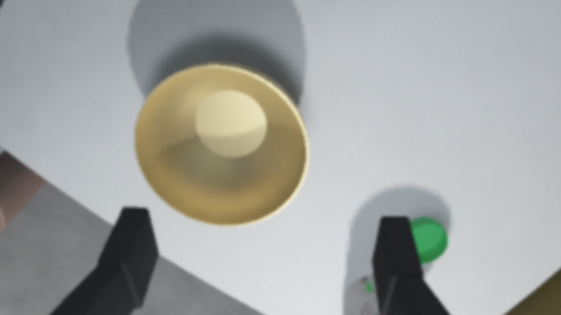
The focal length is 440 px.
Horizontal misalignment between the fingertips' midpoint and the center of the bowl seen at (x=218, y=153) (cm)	11.1 centimeters
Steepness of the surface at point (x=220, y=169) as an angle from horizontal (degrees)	36 degrees
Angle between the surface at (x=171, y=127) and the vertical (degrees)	46 degrees
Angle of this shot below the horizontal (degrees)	63 degrees
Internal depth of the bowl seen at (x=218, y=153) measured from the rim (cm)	6.8 centimeters
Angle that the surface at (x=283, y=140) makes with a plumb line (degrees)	49 degrees
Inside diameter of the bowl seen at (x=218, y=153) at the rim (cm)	16.2 centimeters
